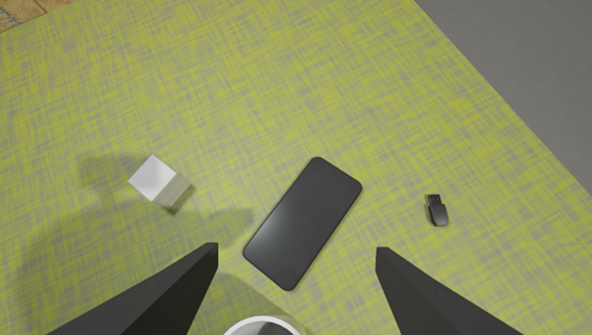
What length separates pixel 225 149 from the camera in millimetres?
394

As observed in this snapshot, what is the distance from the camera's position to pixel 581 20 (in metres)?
1.50

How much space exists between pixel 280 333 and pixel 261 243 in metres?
0.09

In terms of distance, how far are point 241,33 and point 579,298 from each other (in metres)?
0.52

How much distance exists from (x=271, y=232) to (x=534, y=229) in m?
0.28

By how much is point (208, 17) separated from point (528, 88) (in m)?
1.53

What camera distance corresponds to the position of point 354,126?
15.31 inches

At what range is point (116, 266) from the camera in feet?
1.17

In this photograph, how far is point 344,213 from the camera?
34.4 centimetres

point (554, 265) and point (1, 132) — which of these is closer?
point (554, 265)

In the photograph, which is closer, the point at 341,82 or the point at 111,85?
the point at 341,82

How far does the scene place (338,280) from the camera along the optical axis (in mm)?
328

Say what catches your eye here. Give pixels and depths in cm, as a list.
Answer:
- plug [437,211]: 33.4 cm
- block [159,182]: 34.2 cm
- phone [301,222]: 34.5 cm

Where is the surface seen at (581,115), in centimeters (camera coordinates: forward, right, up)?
(133.6, 125.4, 22.8)

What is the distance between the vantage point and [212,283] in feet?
1.11

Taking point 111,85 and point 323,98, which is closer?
point 323,98

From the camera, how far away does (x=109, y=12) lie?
500 millimetres

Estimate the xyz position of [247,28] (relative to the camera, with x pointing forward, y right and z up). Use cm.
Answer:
(46.1, -7.3, 21.0)
